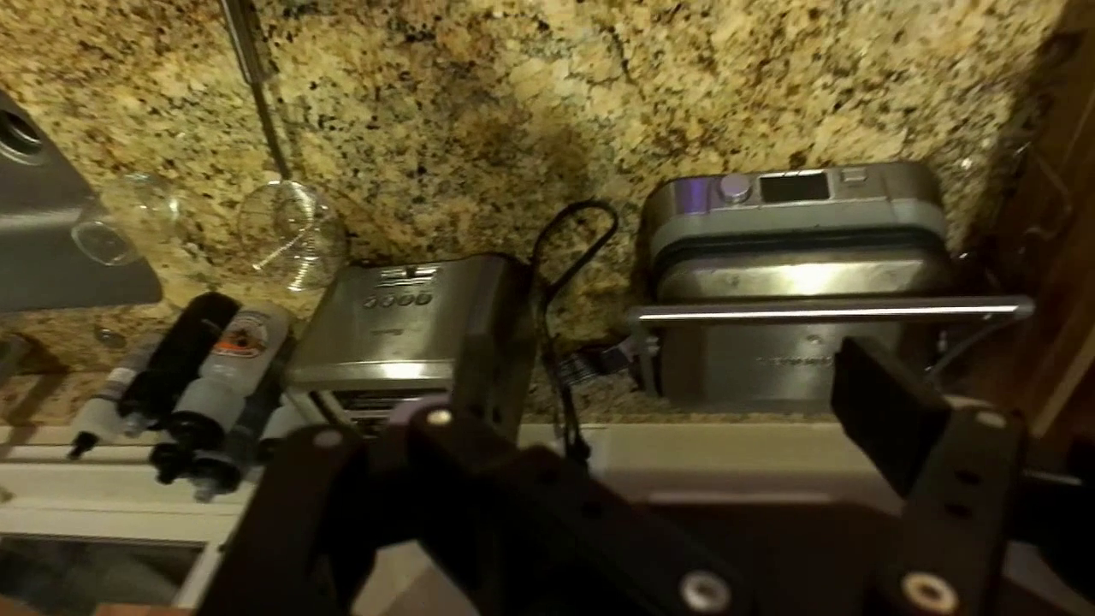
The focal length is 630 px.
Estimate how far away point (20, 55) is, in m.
0.659
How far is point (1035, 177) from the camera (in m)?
0.572
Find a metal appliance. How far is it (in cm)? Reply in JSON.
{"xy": [420, 332], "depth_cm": 70.9}
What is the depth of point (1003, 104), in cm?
57.7
